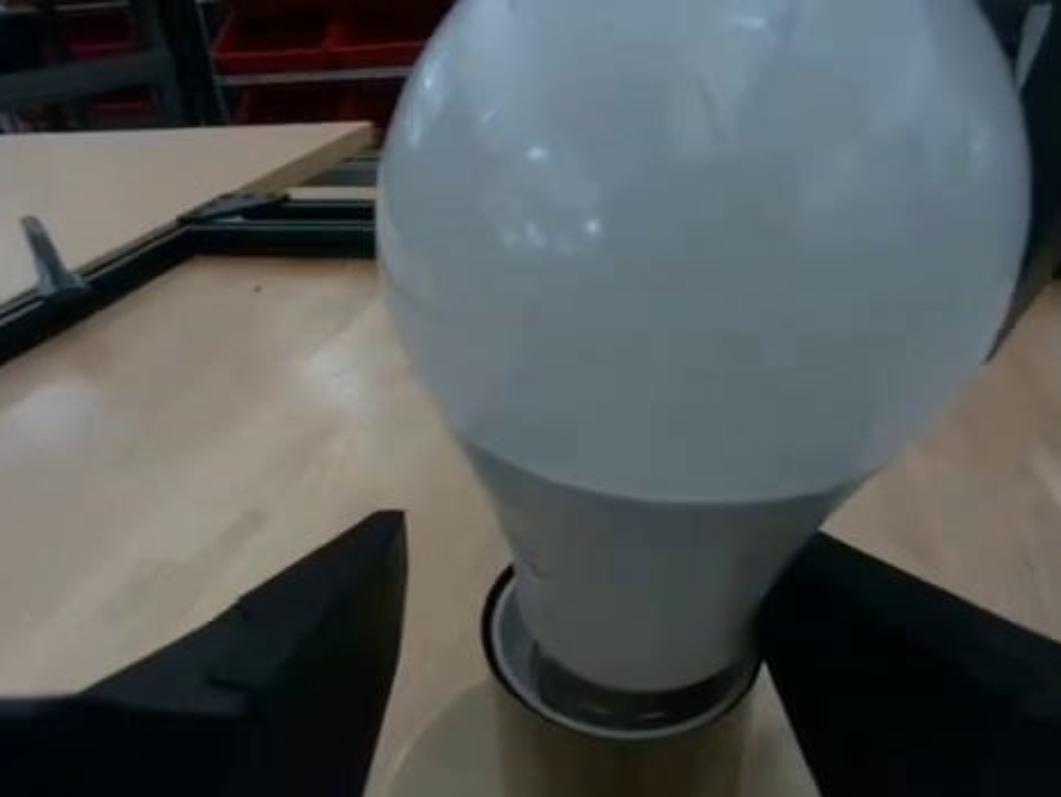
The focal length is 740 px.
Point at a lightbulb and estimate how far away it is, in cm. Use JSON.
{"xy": [701, 298], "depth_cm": 5.5}
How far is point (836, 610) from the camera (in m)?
0.08
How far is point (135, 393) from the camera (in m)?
0.34
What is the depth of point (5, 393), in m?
0.35
